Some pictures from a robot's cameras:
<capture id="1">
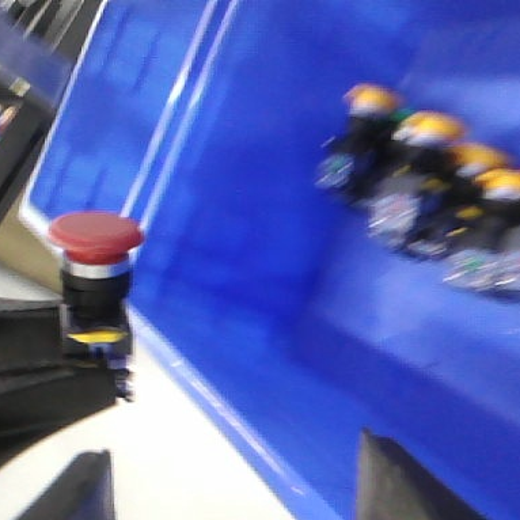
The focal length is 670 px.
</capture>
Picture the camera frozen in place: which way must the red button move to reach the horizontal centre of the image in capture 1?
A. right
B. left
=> A
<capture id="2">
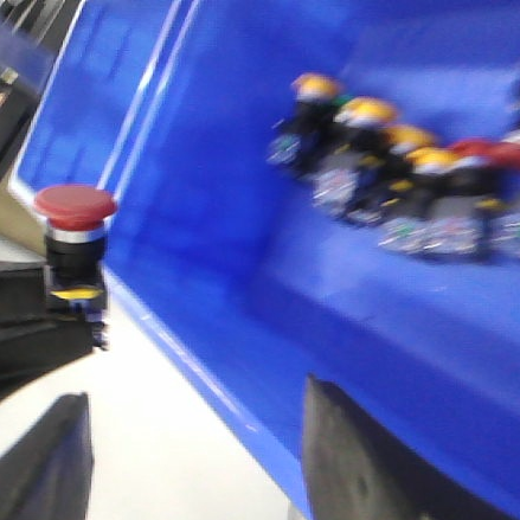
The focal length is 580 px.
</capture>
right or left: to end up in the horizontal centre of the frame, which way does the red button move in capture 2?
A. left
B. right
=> B
